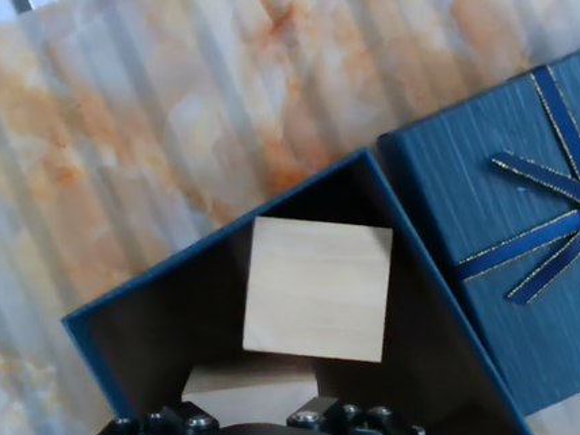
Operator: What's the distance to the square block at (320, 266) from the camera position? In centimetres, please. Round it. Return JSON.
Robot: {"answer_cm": 26}
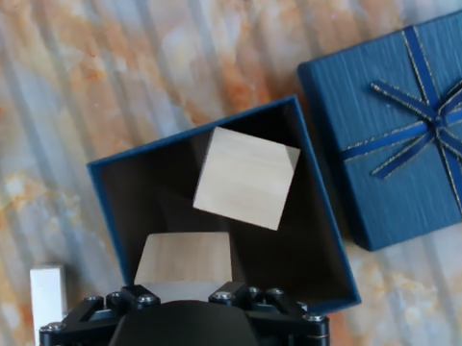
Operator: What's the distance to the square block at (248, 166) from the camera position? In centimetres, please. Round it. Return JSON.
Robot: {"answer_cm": 29}
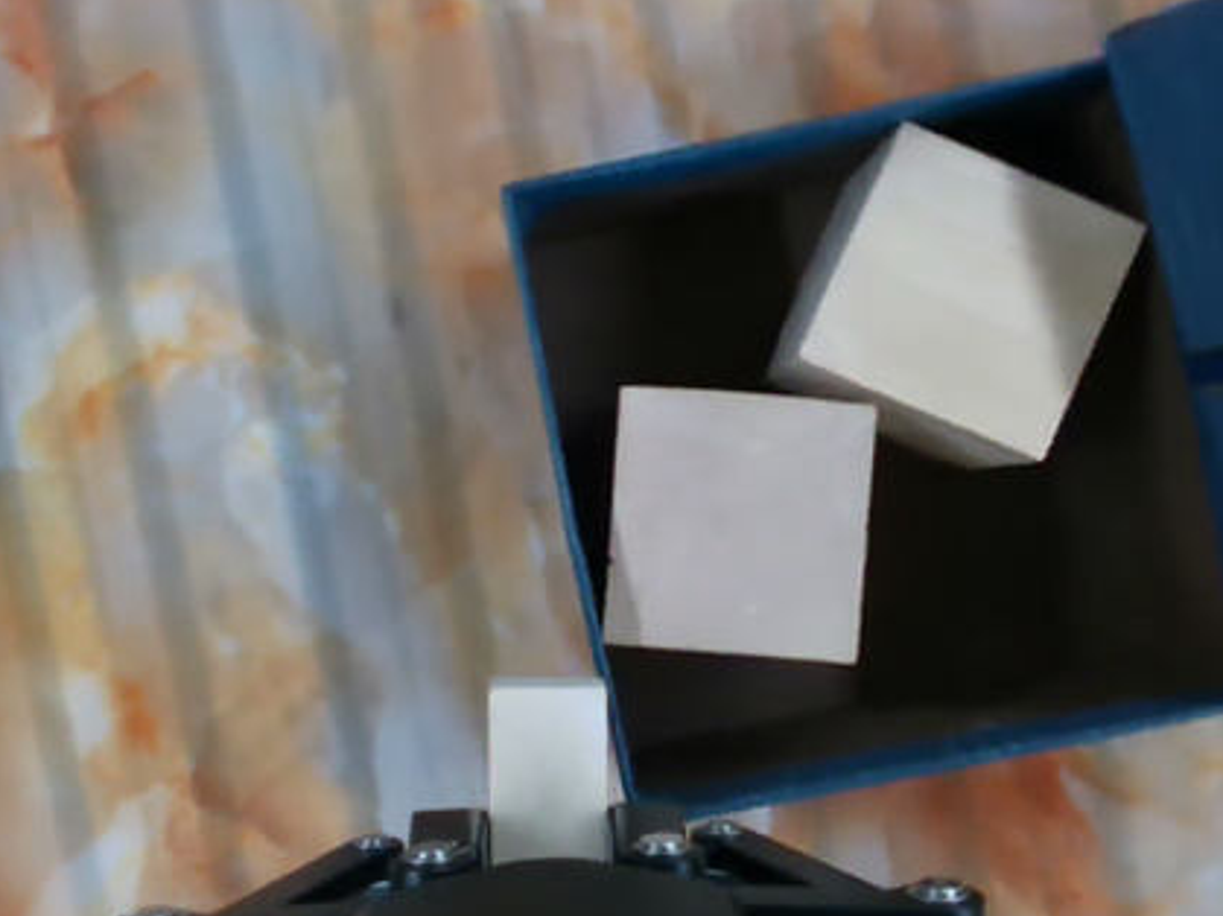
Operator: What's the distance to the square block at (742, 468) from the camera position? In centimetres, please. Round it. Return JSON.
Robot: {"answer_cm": 30}
